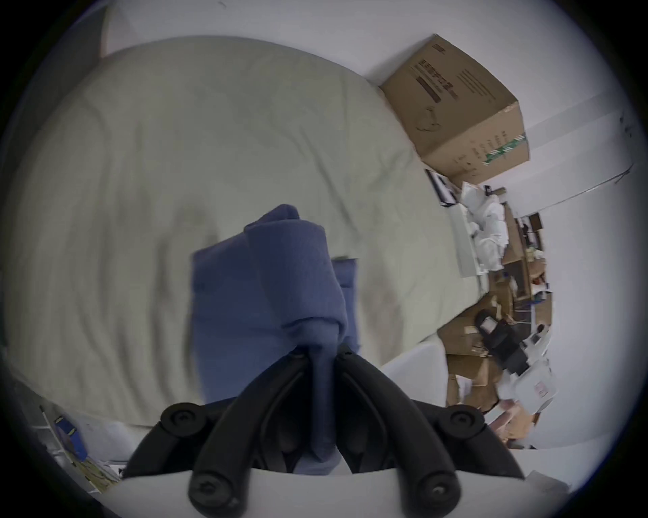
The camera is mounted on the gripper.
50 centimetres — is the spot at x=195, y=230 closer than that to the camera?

yes

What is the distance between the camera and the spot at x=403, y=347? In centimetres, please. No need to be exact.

35 centimetres

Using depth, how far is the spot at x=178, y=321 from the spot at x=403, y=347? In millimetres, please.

397 millimetres

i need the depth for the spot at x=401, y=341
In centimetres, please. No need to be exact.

36 centimetres

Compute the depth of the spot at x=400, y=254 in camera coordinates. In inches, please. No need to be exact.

16 inches

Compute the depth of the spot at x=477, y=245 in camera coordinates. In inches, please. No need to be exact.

22 inches

